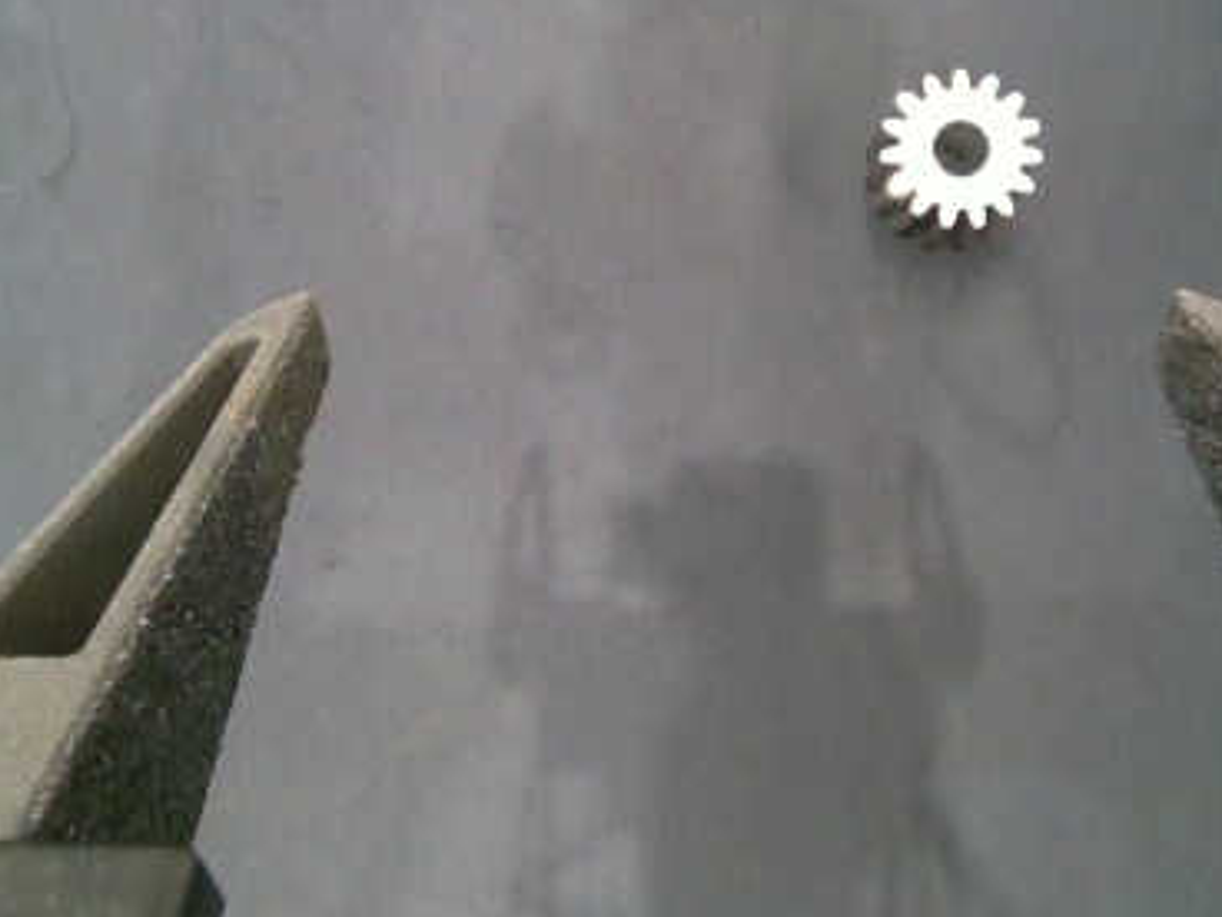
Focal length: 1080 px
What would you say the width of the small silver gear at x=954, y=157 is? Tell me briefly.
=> 0.044m wide.
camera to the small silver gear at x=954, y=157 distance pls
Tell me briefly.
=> Depth: 0.290m.
